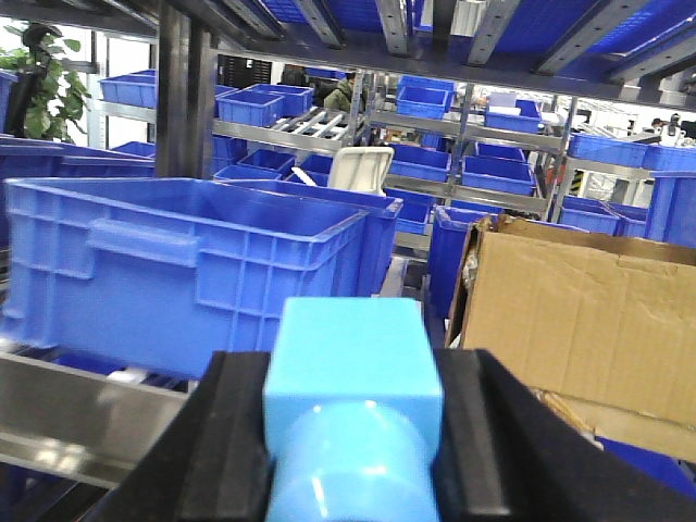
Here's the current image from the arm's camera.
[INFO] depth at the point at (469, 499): 8 centimetres
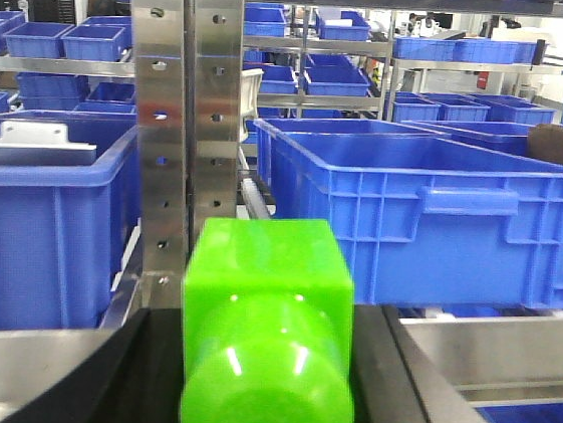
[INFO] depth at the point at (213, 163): 54 centimetres
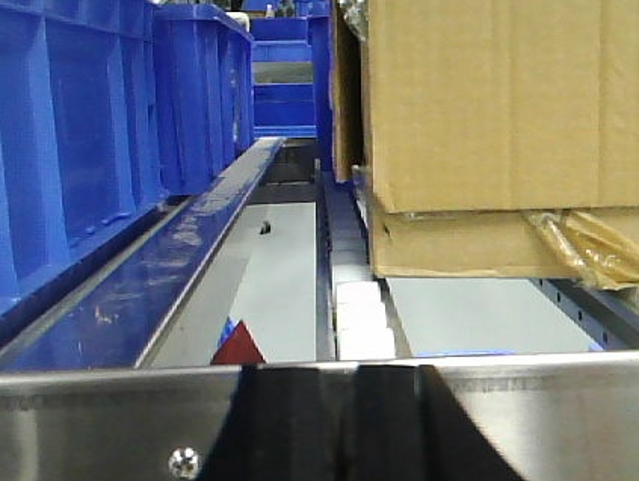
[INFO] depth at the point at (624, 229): 35 centimetres
